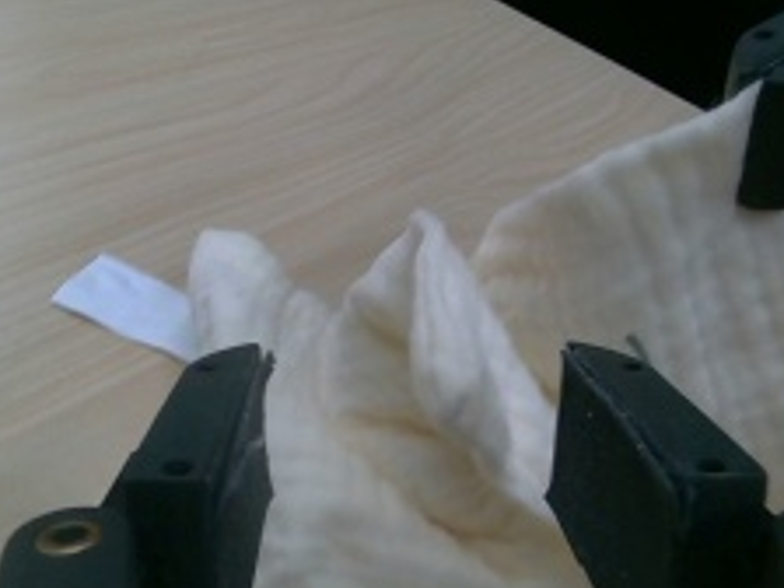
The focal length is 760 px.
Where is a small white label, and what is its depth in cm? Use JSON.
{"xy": [127, 306], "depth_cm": 24.3}
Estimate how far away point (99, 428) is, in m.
0.21
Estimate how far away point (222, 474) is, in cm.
7.4
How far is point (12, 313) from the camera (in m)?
0.23
